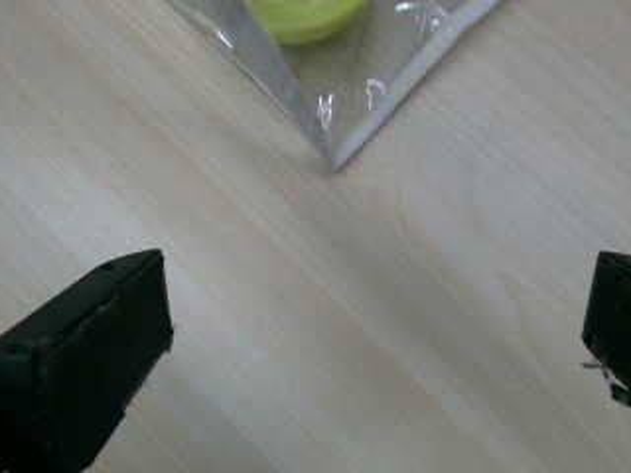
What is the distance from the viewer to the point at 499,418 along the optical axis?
208mm

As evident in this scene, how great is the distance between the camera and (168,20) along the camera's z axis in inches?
9.67

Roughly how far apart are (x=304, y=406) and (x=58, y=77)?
22.7cm

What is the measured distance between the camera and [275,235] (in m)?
0.23

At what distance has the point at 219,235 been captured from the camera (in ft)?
0.75

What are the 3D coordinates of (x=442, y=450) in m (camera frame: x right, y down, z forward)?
(0.064, 0.107, 0.209)

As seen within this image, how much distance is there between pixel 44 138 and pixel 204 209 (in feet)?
0.33

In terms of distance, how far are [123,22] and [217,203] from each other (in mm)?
120

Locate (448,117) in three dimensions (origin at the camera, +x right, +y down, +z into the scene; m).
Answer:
(0.072, -0.064, 0.226)

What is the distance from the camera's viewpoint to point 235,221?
23.0 centimetres

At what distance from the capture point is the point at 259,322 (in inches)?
8.78

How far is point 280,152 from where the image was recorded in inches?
9.12

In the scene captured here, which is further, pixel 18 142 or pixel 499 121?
pixel 18 142

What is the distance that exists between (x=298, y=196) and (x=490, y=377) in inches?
5.32

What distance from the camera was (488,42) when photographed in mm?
228

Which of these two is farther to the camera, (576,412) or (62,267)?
(62,267)

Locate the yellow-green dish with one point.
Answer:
(310, 18)
